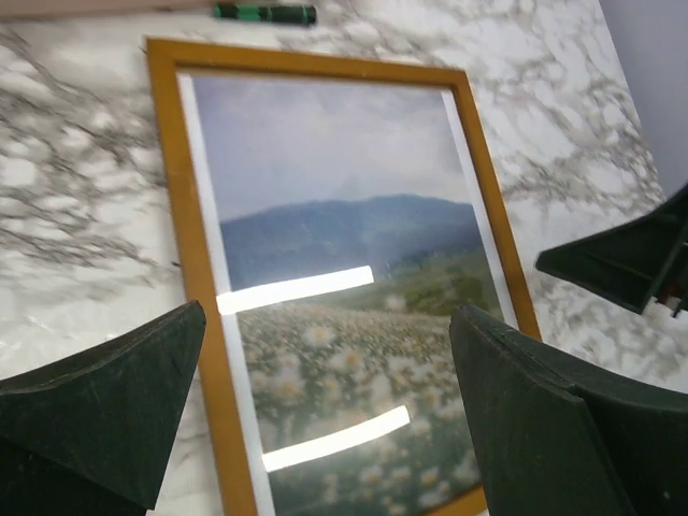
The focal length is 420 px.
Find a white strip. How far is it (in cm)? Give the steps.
Location: (349, 438)
Endpoints: (264, 466), (408, 415)
Apparent span = √((408 − 264)² + (466 − 415)²) = 153 px
Physical span ≈ 12.6 cm
Depth = focal length × physical span ÷ apparent span = 420 × 12.6 ÷ 153 = 34.6 cm
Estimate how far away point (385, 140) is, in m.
0.428
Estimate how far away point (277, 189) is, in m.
0.363
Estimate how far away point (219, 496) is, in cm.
29.4
